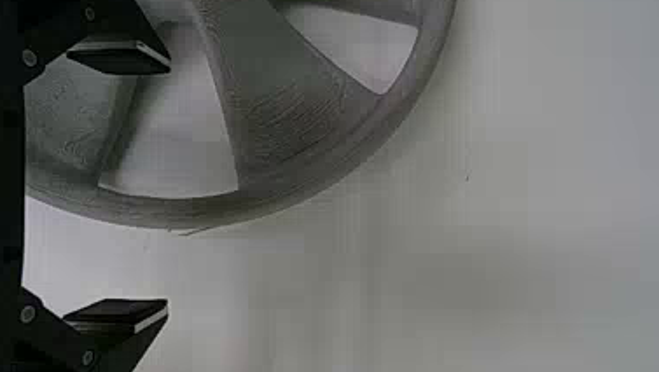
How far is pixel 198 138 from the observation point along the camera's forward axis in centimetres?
22.8

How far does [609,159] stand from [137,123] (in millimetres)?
303

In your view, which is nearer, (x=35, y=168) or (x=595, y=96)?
(x=35, y=168)

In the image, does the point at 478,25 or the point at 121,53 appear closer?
the point at 121,53

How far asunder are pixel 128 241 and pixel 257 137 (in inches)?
4.02

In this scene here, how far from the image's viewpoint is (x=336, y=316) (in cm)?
23.4

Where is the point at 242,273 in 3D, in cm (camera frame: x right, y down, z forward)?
(-5.3, 5.3, 23.2)

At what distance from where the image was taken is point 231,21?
19.8 centimetres

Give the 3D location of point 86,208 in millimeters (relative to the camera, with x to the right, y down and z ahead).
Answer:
(-115, 11, 181)

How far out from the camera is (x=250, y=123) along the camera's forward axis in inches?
8.28

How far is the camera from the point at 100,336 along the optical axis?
11.7 centimetres

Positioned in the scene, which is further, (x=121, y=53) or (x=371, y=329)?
(x=371, y=329)

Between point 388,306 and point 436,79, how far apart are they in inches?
5.86

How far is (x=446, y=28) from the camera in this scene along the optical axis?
0.198 meters

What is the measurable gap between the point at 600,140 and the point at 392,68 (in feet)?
0.488

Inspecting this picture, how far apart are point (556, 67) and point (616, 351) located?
19.5 centimetres

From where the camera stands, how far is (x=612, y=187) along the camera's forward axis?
245 millimetres

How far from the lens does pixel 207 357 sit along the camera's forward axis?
0.754 feet

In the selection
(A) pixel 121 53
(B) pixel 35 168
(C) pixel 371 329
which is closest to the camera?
(A) pixel 121 53

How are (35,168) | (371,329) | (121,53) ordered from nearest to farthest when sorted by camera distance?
(121,53) < (35,168) < (371,329)

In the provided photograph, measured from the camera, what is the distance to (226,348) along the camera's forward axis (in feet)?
0.757

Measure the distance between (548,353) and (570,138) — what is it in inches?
5.63

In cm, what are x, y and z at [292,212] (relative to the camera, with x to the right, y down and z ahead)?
(-2.2, 1.6, 23.4)
